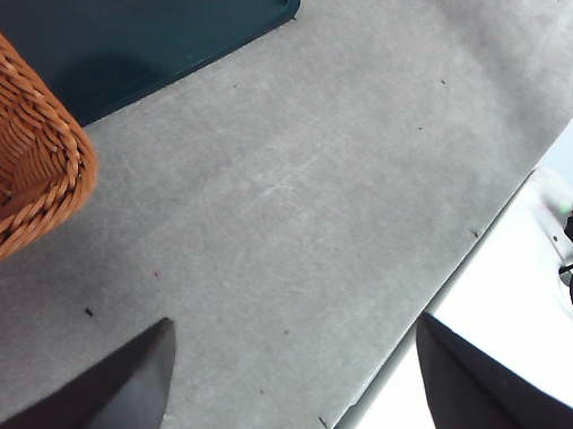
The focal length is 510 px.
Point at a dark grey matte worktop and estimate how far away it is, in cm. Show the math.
Location: (301, 194)
Edges: (146, 99), (408, 326)
Size in the image = sqrt((408 - 146)**2 + (326 - 99)**2) = 347 px
True size ~ 25.2 cm
Depth = focal length * true size / size in the image = 510 * 25.2 / 347 = 37.0 cm
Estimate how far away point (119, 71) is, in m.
0.352
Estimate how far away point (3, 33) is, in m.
0.325
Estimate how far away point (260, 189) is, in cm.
37.2
